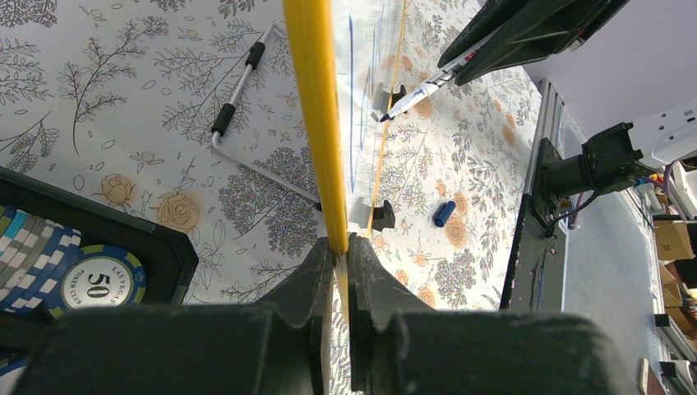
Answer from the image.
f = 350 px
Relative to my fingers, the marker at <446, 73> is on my right.
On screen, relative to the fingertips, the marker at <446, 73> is higher.
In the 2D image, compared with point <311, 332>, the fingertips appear higher.
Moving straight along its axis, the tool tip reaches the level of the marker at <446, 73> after 13 centimetres.
